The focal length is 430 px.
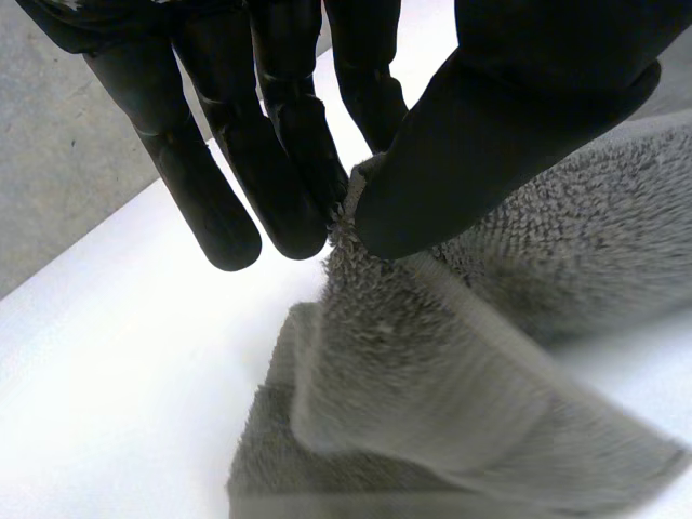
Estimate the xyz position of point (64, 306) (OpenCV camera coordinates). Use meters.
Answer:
(-0.344, 0.053, 0.513)

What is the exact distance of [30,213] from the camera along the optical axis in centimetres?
54.5

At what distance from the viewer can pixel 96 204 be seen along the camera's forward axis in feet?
1.918

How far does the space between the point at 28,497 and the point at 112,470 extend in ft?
0.261

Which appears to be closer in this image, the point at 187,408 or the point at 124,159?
the point at 187,408

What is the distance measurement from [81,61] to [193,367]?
40.6 centimetres

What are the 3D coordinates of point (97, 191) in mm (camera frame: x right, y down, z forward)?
(-343, -98, 580)

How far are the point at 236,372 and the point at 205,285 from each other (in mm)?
121

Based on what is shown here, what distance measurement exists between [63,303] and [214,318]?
0.226 metres

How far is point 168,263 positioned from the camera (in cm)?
50.8

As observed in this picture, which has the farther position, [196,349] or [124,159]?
[124,159]

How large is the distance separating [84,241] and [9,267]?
0.094 m

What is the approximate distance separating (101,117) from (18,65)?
0.307ft

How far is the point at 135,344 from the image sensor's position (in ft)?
1.464

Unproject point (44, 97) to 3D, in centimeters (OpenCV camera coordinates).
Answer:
(-36.5, -20.0, 50.8)

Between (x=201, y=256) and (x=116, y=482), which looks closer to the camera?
(x=116, y=482)

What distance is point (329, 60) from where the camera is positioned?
2.152 feet

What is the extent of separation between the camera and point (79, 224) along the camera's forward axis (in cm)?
58.2

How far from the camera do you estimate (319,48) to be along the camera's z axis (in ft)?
2.237

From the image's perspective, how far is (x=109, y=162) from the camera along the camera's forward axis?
0.574 m

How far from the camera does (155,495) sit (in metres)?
0.338
